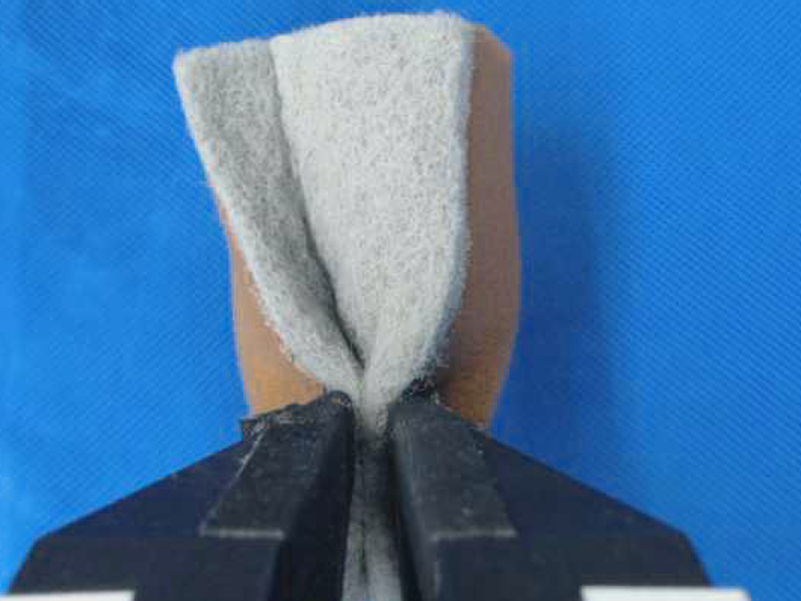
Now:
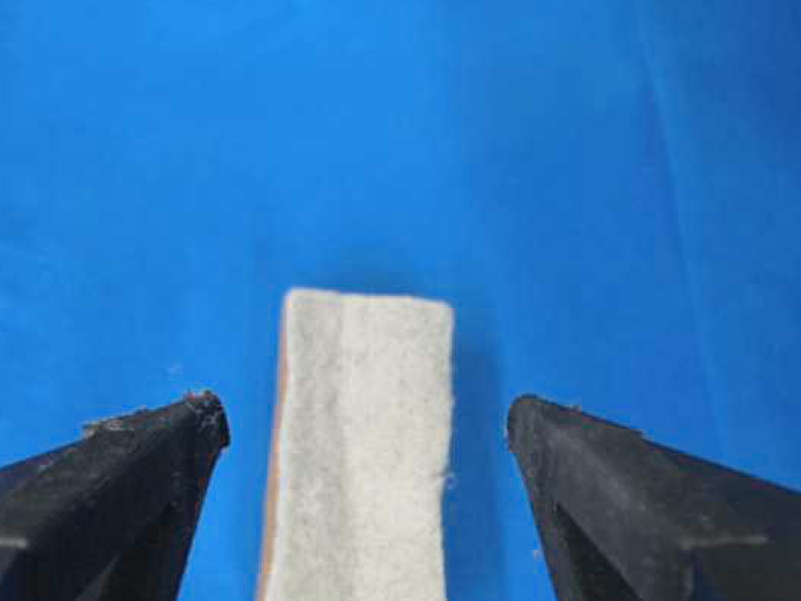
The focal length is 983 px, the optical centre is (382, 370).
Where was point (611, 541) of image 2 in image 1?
on the gripper
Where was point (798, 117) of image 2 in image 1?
out of view
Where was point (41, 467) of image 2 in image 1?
on the gripper
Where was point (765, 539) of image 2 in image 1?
on the gripper
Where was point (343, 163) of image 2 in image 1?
out of view
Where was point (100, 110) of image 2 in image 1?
out of view
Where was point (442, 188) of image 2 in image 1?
out of view
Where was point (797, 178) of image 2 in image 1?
out of view
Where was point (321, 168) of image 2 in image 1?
out of view
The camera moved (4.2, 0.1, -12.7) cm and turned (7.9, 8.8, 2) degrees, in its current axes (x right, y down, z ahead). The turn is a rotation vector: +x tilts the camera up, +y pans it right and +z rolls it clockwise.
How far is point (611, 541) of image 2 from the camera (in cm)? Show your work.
Same point in image 1: it moves with the camera, so can't triangulate
Estimated depth ≈ 10.3 cm
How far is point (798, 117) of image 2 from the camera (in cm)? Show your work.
Same point in image 1: out of view, so can't triangulate
Estimated depth ≈ 40.0 cm
